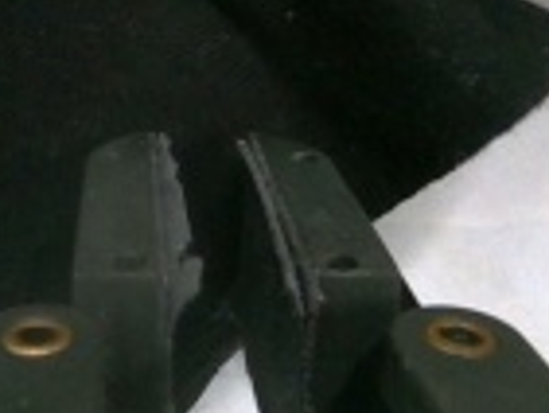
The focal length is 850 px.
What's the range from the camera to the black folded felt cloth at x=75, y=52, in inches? 4.0
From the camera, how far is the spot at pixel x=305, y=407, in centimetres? 7.2
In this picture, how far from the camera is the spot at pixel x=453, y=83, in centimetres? 10.9
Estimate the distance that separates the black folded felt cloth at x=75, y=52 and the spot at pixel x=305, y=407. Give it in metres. 0.053
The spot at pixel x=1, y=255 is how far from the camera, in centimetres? 9.4
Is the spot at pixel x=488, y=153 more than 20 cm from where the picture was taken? no
